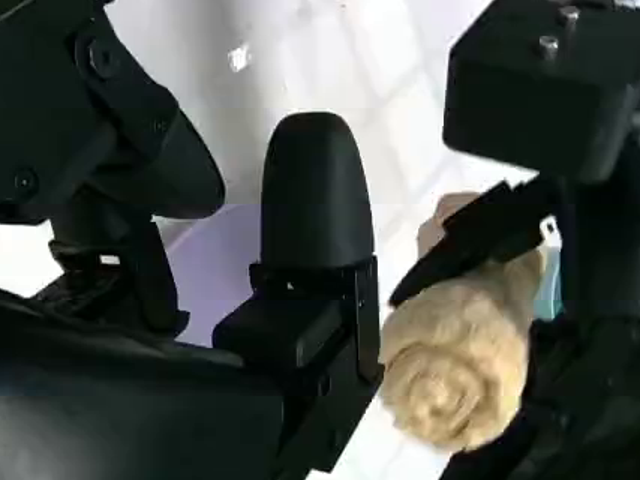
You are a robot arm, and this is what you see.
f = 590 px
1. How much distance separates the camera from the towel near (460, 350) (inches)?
8.9 inches
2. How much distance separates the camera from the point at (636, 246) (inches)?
9.7 inches
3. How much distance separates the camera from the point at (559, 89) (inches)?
7.3 inches
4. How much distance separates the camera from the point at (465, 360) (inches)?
8.9 inches
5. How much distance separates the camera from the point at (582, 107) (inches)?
7.3 inches
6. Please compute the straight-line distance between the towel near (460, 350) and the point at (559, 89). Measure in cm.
9.9 centimeters
